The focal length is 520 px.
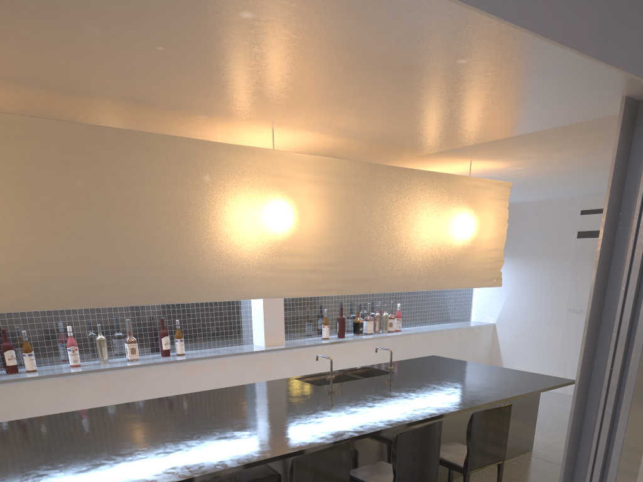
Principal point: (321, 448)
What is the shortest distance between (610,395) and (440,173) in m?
1.06

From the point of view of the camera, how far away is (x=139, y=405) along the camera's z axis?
1877 mm

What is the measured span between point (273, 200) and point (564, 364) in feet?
8.65

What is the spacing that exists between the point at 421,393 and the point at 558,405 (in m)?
1.64

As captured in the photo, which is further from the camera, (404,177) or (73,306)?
(404,177)

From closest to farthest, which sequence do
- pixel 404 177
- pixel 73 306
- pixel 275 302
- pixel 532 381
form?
pixel 73 306
pixel 404 177
pixel 532 381
pixel 275 302

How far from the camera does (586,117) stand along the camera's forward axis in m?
1.42

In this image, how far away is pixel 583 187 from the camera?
280 centimetres

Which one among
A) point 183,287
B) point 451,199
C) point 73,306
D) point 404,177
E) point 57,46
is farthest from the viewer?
point 451,199

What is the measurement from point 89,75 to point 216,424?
0.92m

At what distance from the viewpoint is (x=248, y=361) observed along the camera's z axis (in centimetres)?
270

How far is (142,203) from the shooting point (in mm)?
1329

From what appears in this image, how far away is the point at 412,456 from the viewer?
4.86 feet

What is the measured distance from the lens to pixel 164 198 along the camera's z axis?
1.36m

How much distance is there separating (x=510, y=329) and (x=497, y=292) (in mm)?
295

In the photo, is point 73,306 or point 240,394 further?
point 240,394

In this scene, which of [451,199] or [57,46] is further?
[451,199]

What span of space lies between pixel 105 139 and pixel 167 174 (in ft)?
0.53

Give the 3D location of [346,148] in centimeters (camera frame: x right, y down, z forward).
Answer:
(9, -104, 179)

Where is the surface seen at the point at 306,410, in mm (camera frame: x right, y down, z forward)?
(-53, -132, 1793)

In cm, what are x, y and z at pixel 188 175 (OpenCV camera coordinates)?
(-36, -73, 138)

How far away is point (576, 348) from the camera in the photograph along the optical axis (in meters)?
3.39

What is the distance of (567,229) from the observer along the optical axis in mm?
3282
